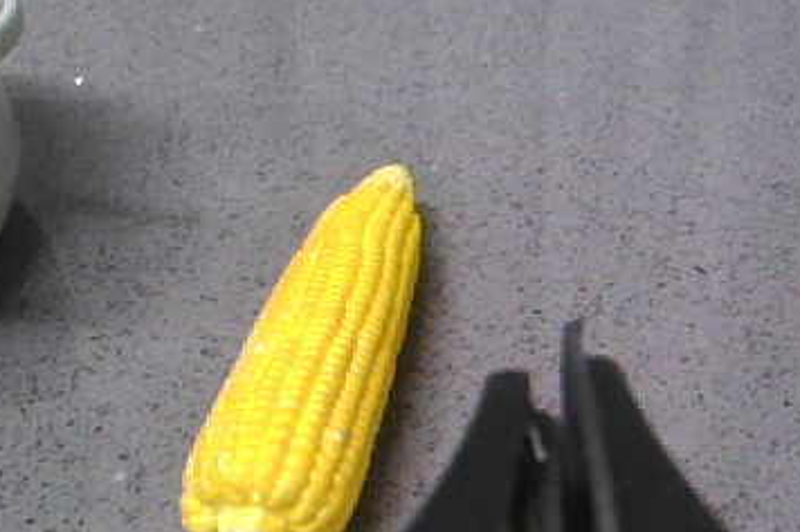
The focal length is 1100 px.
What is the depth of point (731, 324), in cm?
42.9
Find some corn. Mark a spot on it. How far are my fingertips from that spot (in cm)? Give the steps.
Where the fingertips would meet: at (563, 452), depth ~ 11.7 cm
Corn: at (317, 367), depth ~ 34.2 cm
Ahead = object depth - fingertip depth = 34.2 - 11.7 = 22.5 cm
Right of the fingertips ~ -7.0 cm
Down from the fingertips ~ 3.5 cm
Straight-line distance = sqrt(ahead**2 + right**2 + down**2) = sqrt(22.5**2 + (-7.0)**2 + 3.5**2) = 23.8 cm
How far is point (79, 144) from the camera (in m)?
0.52
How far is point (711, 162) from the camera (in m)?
0.52
